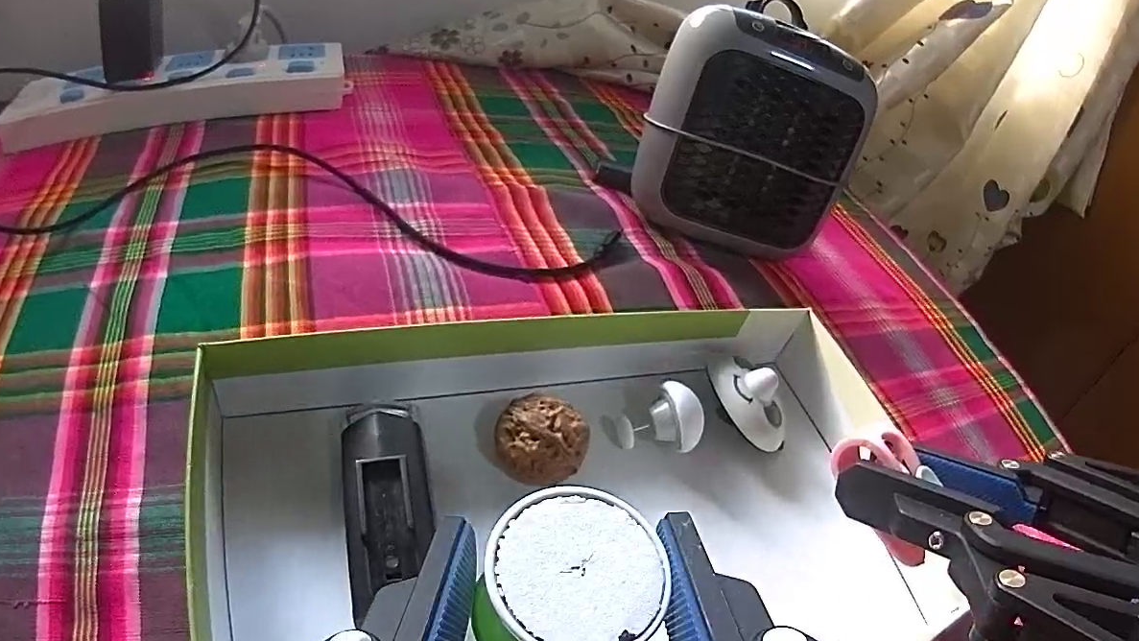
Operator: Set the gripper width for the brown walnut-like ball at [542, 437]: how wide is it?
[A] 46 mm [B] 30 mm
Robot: B
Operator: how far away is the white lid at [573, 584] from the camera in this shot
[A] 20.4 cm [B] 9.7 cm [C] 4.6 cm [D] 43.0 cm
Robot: B
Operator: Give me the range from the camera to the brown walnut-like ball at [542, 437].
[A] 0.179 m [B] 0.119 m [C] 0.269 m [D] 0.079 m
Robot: A
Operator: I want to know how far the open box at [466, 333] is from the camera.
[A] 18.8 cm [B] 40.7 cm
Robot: A
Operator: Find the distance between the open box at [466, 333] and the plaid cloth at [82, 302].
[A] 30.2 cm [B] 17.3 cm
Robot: B
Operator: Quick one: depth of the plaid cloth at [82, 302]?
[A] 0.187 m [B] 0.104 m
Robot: A
